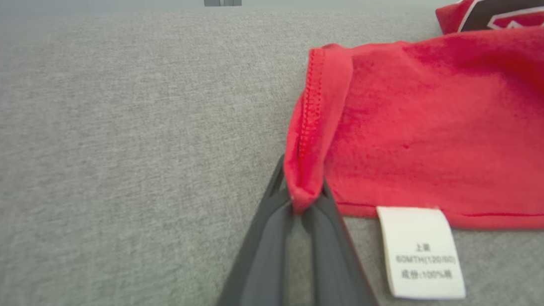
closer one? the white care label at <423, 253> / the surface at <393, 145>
the white care label at <423, 253>
